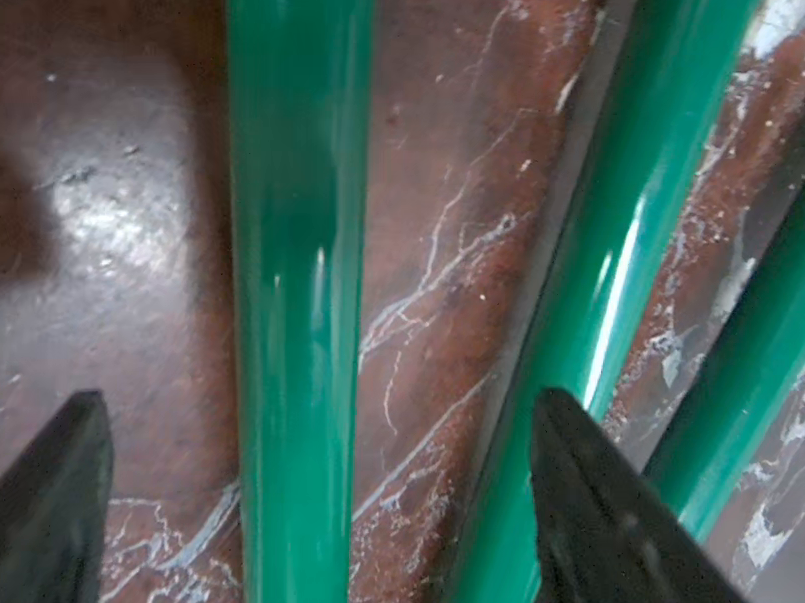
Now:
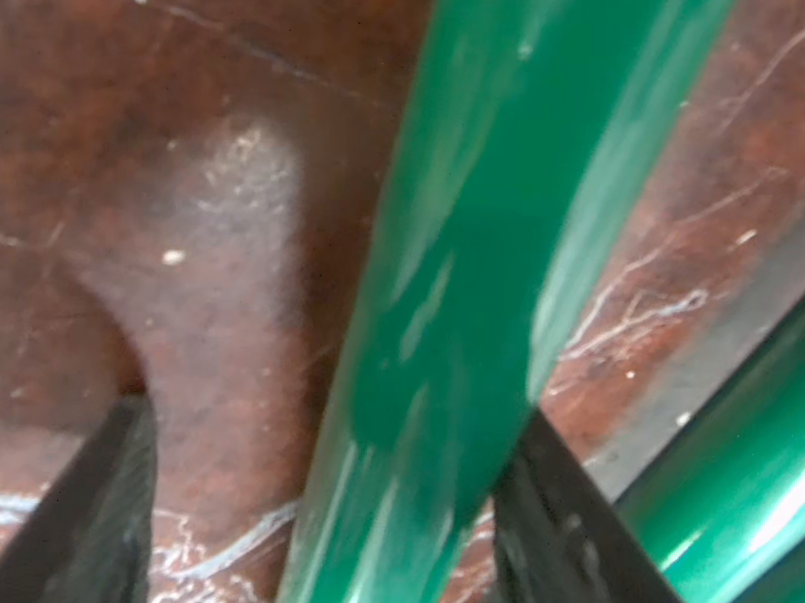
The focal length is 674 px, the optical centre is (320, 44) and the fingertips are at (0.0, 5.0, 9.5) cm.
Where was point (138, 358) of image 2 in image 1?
[94, 355]
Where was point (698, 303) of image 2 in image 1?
[511, 225]
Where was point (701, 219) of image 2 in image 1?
[486, 157]
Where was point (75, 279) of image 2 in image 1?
[37, 295]
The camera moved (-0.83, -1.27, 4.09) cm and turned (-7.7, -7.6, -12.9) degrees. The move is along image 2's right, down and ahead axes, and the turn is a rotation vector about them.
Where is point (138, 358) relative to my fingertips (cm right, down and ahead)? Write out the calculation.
Same point in image 1: (94, 355)
Lens distortion: small
Without the rotation = (94, 355) rotated by (7.7, 7.6, 12.9) degrees = (149, 199)
Parallax in y = 199 − 358 = -159 px
Pixels from centre = 199 − 44 = 155 px
Depth = (focal length × move down − pixels from centre × move ahead) ÷ parallax = (674 × (-1.27) − 155 × 4.09) ÷ (-159) = (-855.98 − 633.95) ÷ (-159) = -1489.93 ÷ (-159) = 9.4 cm
Right of the camera ≈ -2.5 cm
Down from the camera ≈ 4.1 cm
From the fingertips = (right, down, depth) − fingertips = (-2.5, 4.1, 9.4) − (0.0, 5.0, 9.5) = (-2.5, -0.9, -0.1) cm
Is that point where the fingertips would close? maybe
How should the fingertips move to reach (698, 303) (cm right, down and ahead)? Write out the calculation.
Same point in image 1: (511, 225)
Lens distortion: small
Without the rotation = (511, 225) rotated by (7.7, 7.6, 12.9) degrees = (567, 185)
Parallax in x = 567 − 698 = -131 px
Pixels from centre = 567 − 320 = 247 px
Depth = (focal length × move right − pixels from centre × move ahead) ÷ parallax = (674 × (-0.83) − 247 × 4.09) ÷ (-131) = (-559.42 − 1010.23) ÷ (-131) = -1569.65 ÷ (-131) = 12.0 cm
Right of the camera ≈ 6.7 cm
Down from the camera ≈ 4.3 cm
From the fingertips = (right, down, depth) − fingertips = (6.7, 4.3, 12.0) − (0.0, 5.0, 9.5) = (6.7, -0.7, 2.5) cm
Is that point where the fingertips would close? no
